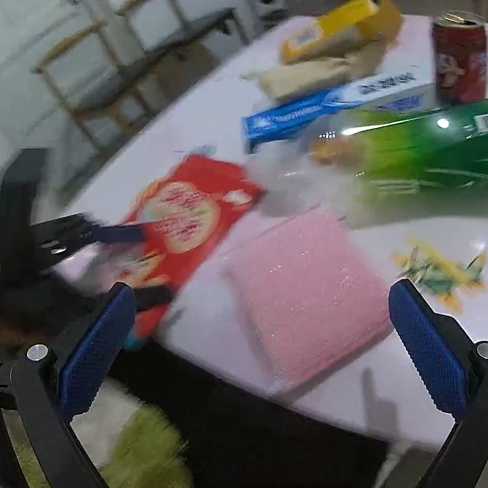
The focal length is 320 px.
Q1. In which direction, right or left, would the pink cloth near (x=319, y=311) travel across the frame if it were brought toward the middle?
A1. Left

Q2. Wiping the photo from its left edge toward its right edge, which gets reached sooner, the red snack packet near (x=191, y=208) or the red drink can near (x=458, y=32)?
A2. The red snack packet

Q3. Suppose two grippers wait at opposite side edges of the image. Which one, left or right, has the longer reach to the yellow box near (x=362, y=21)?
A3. Left

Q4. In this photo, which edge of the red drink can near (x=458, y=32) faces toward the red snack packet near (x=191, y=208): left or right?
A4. Left

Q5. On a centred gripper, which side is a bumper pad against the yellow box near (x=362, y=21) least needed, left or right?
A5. Left

